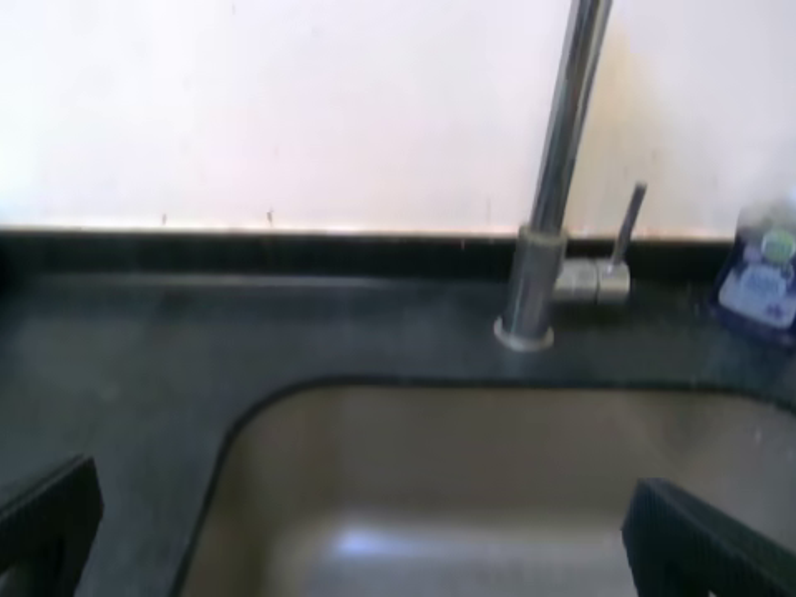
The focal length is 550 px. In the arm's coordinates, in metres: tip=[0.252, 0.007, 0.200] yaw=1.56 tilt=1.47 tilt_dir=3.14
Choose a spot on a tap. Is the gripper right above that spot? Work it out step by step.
Tap: at (566, 166)
Where the gripper would land: below the picture
Gap right in the picture ≈ 0.135 m
Gap up in the picture ≈ 0.313 m
Picture right, in the arm's axes = (cos(yaw), sin(yaw)) = (cos(1.56), sin(1.56)) = (0.011, 1.000)
Picture up, in the arm's axes = (-sin(yaw), cos(yaw)) = (-1.000, 0.011)
Move = gap right × picture right + gap up × picture up = 0.135 × (0.011, 1.000) + 0.313 × (-1.000, 0.011) = (-0.312, 0.138) m
Goal = tip + move = (0.252, 0.007) + (-0.312, 0.138) = (-0.060, 0.145) m
Length of the move = √((-0.312)² + 0.138²) = 0.341 m
Lined up (within 0.02 m)? 0.341 ≥ 0.02, so no
